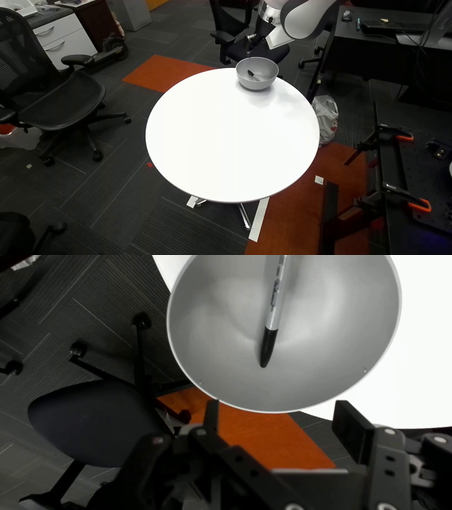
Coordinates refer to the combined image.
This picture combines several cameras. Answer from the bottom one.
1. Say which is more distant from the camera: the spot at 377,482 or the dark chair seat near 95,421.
The dark chair seat near 95,421.
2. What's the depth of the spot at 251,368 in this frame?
10.6 inches.
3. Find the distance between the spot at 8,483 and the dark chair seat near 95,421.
84.0 inches.
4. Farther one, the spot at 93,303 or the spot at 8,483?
The spot at 8,483.
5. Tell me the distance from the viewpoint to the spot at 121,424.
34.5 inches.
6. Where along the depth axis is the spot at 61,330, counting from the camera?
45.4 inches.
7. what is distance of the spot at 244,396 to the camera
10.0 inches.
